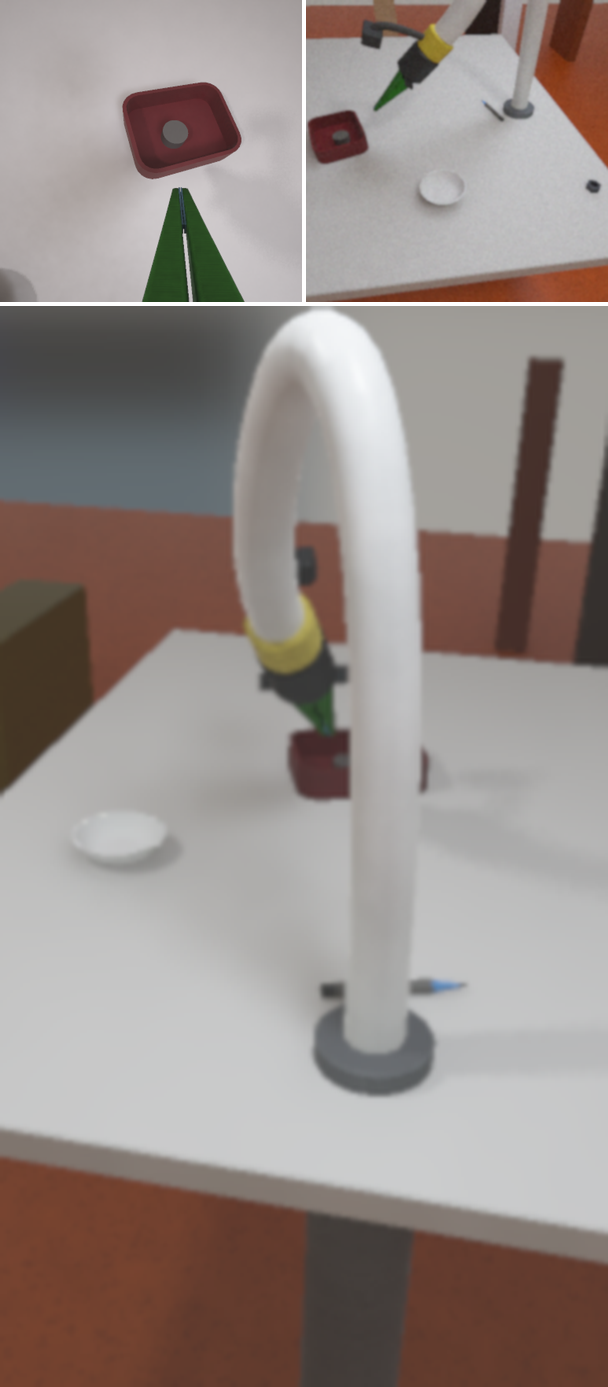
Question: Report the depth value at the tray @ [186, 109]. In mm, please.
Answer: 297 mm

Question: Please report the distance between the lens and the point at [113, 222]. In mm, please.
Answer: 235 mm

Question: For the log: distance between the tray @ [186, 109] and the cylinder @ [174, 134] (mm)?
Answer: 65 mm

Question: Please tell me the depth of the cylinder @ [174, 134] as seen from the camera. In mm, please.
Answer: 258 mm

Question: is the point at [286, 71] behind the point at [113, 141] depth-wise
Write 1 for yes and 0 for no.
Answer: 1

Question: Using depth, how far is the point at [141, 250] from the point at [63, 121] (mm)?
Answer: 202 mm

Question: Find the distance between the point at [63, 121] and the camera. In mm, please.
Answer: 274 mm

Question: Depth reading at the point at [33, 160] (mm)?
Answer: 253 mm

